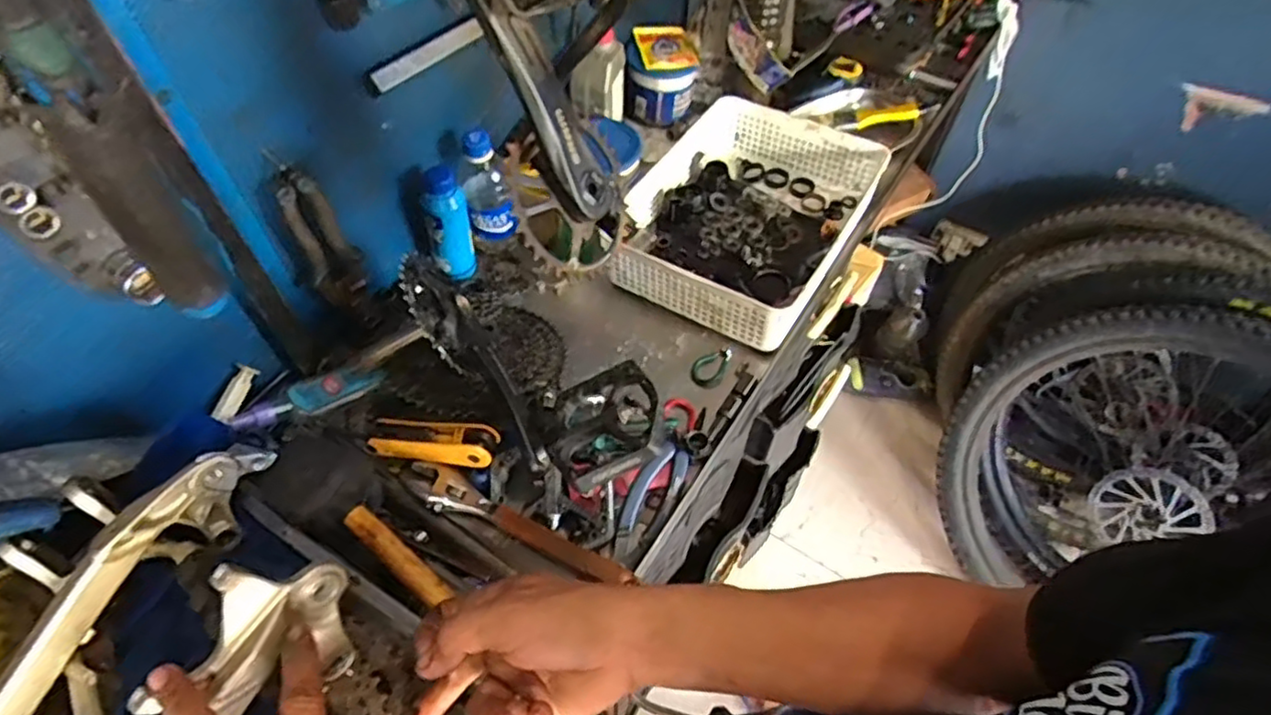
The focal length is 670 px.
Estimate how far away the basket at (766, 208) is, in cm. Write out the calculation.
Edge pixels: (786, 112), (690, 321)
Real size ≈ 29.4 cm
Size in pixels = sqrt((786 - 690)^2 + (321 - 112)^2) = 230 px
Distance from the camera = focal length * real size / size in pixels = 670 * 29.4 / 230 = 85.6 cm
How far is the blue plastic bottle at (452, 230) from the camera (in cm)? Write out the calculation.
Edge pixels: (435, 165), (460, 282)
Real size ≈ 14.0 cm
Size in pixels = sqrt((460 - 435)^2 + (282 - 165)^2) = 120 px
Distance from the camera = focal length * real size / size in pixels = 670 * 14.0 / 120 = 78.2 cm
